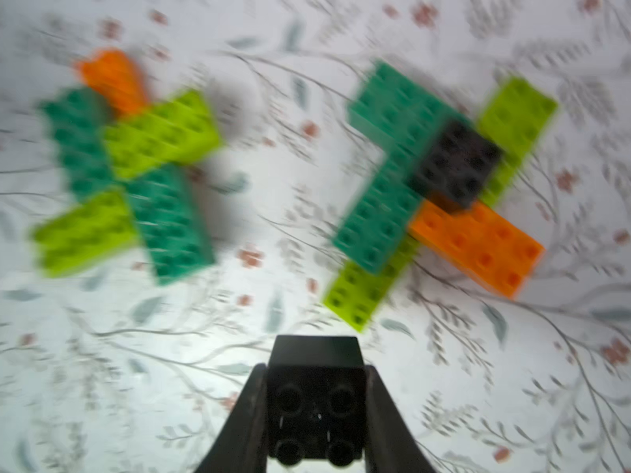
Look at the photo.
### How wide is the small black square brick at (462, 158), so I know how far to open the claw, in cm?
about 2.9cm

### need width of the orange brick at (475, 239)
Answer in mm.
about 33mm

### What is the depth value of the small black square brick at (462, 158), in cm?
about 12.5cm

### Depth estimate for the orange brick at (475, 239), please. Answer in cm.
about 14.0cm

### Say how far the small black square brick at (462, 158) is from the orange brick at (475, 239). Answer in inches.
about 1.6in

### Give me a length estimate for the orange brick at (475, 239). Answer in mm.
about 64mm

